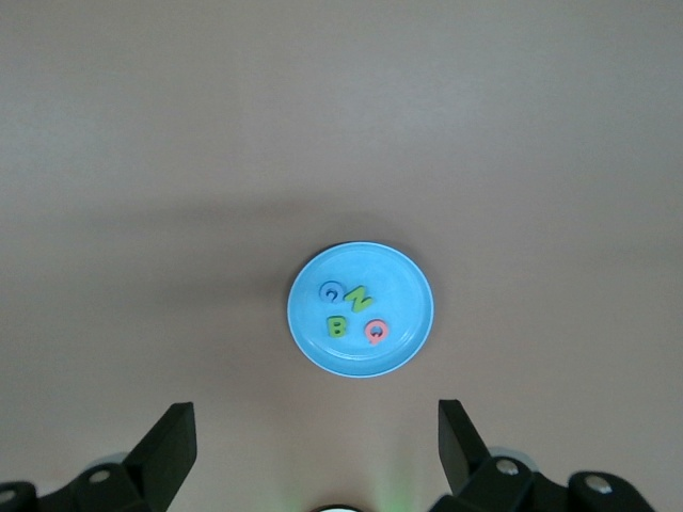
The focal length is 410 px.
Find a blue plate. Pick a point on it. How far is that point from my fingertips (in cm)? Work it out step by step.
Where the fingertips would meet: pixel (316, 408), depth ≈ 16.4 cm
Blue plate: pixel (361, 301), depth ≈ 57.1 cm
Forward = object depth - fingertip depth = 57.1 - 16.4 = 40.7 cm
Right of the fingertips ≈ 3.5 cm
Down from the fingertips ≈ 0.0 cm
Distance = √(forward² + right² + down²) = √(40.7² + 3.5² + 0.0²) = 40.9 cm
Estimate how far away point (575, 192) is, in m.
0.543
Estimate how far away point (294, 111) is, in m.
0.516
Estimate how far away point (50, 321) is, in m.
0.586
